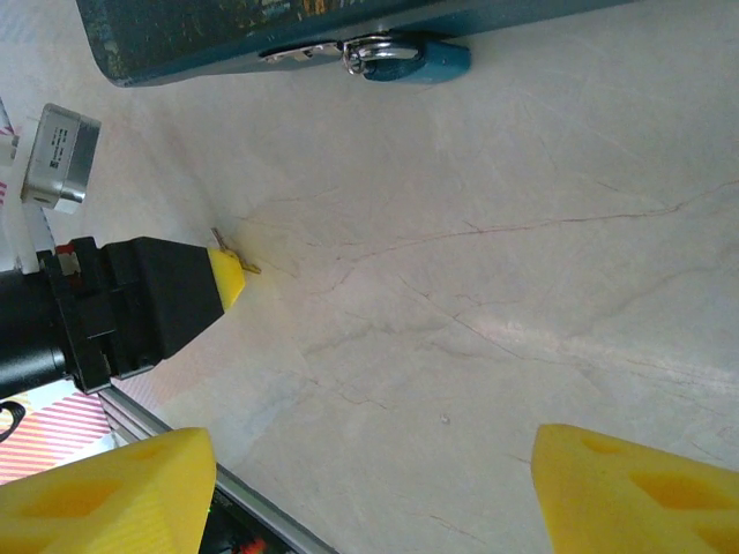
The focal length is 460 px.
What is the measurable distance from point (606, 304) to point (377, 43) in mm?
105

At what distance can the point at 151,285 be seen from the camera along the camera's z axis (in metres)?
0.209

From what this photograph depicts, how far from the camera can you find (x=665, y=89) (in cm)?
11.6

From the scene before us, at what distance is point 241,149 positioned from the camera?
23.7 centimetres

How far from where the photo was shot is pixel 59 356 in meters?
0.195

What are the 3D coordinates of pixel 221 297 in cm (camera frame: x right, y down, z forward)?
(-7.6, 1.0, 24.2)

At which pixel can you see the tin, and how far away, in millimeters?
[230,29], 102 millimeters

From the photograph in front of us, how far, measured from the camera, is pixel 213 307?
0.236m

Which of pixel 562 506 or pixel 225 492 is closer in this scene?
pixel 562 506

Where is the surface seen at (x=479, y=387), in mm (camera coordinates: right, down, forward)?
(49, 46, 190)

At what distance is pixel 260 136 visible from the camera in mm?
224

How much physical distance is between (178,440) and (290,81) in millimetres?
164

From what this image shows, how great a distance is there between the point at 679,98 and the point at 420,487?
0.207m

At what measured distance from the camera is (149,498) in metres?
0.069

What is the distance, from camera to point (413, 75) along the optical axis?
0.134 metres

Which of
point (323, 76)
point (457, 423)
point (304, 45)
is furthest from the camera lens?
point (457, 423)

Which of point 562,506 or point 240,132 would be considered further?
point 240,132

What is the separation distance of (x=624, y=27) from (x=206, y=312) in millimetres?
206
